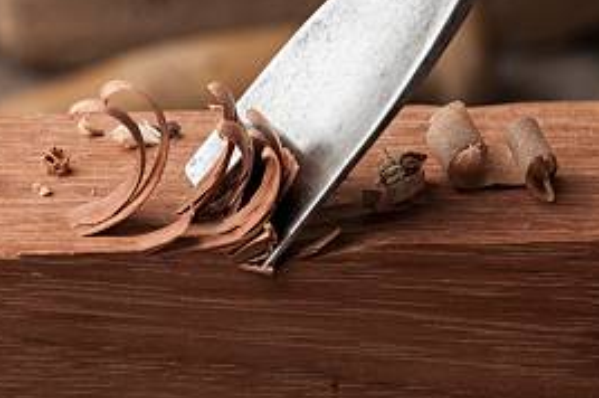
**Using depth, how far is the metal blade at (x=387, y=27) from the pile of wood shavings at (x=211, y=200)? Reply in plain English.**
The distance is about 1.9 in.

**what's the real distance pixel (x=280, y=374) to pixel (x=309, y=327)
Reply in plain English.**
They're about 0.5 in apart.

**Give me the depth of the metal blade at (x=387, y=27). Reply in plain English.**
Approximately 22.0 in.

